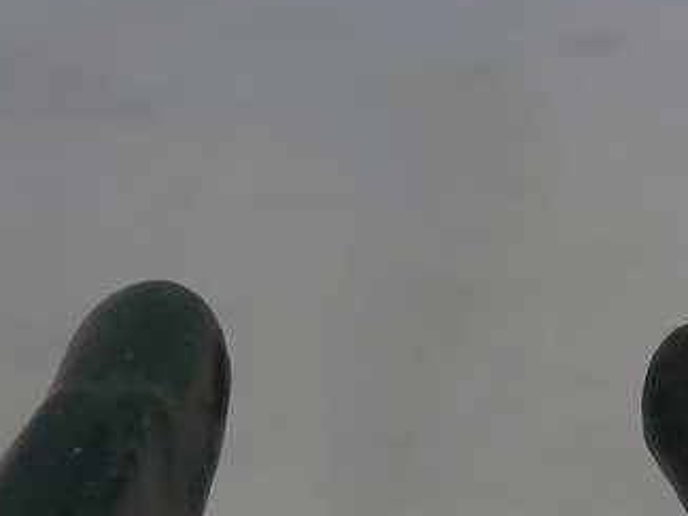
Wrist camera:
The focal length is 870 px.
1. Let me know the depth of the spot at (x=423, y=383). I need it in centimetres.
74.8cm
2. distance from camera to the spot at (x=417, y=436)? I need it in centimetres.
76.9cm
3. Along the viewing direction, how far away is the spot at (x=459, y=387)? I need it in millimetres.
752mm
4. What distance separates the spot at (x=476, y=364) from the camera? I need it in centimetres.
74.5cm
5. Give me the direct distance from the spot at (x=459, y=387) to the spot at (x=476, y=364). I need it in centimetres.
2.6cm
